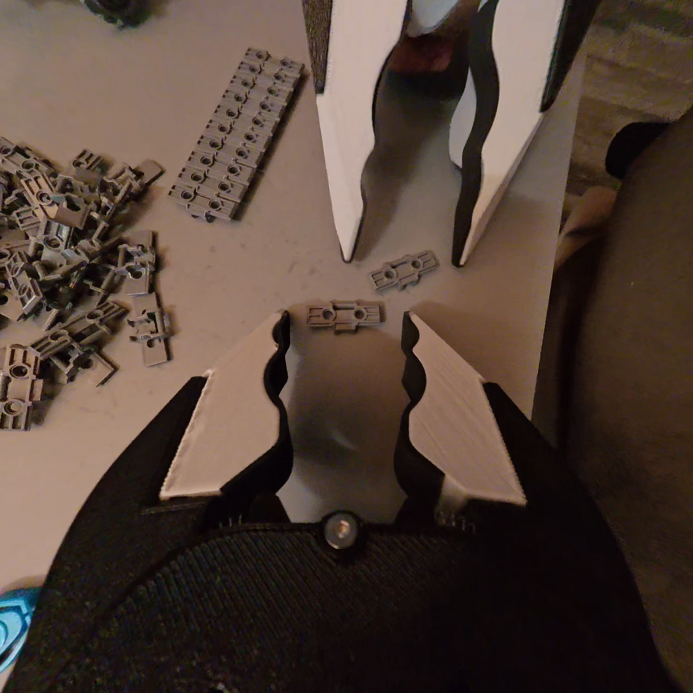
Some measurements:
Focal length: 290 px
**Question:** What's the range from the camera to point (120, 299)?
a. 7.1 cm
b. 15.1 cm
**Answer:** b.

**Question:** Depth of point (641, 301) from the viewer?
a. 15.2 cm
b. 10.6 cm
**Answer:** a.

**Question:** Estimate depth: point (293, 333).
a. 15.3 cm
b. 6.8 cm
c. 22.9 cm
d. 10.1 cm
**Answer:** a.

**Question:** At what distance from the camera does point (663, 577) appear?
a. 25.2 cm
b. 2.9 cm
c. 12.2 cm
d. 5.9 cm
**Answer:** c.

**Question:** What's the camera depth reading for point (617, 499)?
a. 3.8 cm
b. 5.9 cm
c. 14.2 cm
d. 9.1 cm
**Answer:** c.

